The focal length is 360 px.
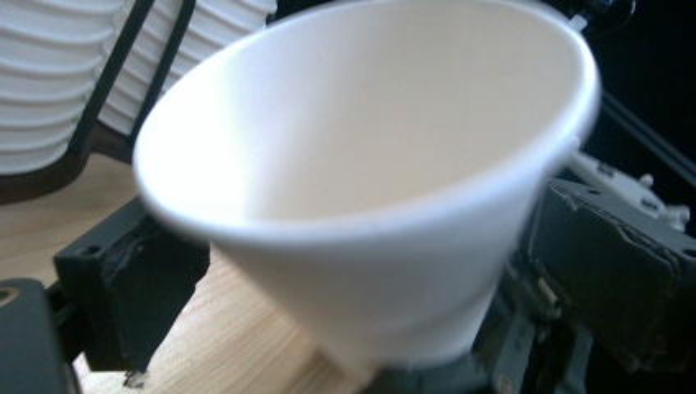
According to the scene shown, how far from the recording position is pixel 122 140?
231 millimetres

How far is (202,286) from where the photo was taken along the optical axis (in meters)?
0.21

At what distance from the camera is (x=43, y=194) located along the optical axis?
0.18m

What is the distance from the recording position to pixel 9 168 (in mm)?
165

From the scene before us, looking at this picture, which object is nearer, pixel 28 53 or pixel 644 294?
pixel 644 294

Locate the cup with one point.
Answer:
[368,206]

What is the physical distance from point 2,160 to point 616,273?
0.755ft

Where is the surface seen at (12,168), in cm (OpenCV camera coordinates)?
(-15.8, -1.4, 16.7)

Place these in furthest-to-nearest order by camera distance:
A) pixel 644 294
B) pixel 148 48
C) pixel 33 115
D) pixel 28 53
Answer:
pixel 148 48 > pixel 33 115 > pixel 28 53 > pixel 644 294

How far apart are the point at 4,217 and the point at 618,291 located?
9.18 inches

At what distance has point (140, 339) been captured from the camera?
0.07 m

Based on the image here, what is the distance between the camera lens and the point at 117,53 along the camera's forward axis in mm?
173

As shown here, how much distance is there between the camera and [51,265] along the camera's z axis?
0.537ft

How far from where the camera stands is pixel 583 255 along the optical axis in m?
0.07

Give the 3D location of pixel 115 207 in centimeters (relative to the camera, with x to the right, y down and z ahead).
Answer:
(-13.6, 0.6, 20.7)

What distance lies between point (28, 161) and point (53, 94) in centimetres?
4.0

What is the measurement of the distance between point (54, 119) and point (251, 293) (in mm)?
139

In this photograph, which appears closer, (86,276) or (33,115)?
(86,276)
